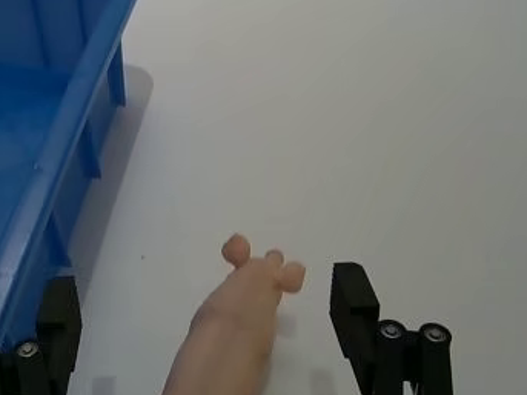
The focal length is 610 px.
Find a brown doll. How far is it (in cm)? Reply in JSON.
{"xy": [218, 369], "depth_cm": 18.8}
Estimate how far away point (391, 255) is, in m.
0.27
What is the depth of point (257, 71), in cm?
34.1
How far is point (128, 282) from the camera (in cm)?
25.8
